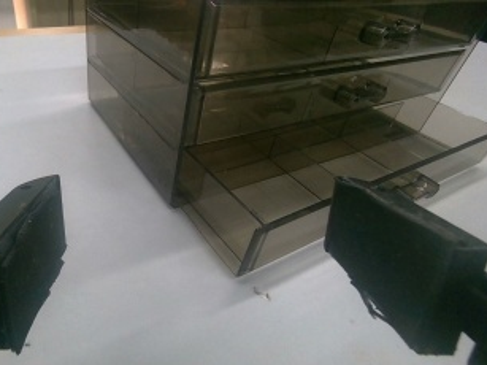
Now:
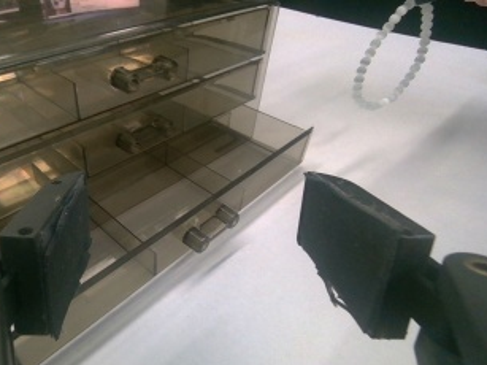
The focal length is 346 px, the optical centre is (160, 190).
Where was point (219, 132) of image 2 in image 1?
[383, 121]
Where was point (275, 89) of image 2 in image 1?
hidden
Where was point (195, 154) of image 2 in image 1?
[364, 135]
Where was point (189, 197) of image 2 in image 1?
[364, 169]
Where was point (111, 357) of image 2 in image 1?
[318, 279]
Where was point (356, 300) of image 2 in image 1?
on the gripper
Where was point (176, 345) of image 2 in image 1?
hidden
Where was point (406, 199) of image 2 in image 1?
out of view
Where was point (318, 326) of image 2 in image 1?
out of view
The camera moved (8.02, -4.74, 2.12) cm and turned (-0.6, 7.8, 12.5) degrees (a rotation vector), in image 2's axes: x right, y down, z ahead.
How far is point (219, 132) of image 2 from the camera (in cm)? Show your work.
Match in image 1: (383, 121)
Lens distortion: small
Without the rotation = (383, 121) rotated by (0.6, -7.8, -12.5) degrees = (304, 84)
Parallax in x = 304 − 219 = 85 px
Pixels from centre = 304 − 160 = 144 px
Depth = (focal length × move right − pixels from centre × move ahead) / parallax = (346 × 8.02 − 144 × 2.12) / 85 = (2774.92 − 305.28) / 85 = 2469.64 / 85 = 29.1 cm
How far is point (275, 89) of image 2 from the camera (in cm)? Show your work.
Match in image 1: hidden, so can't triangulate
Depth ≈ 36.6 cm
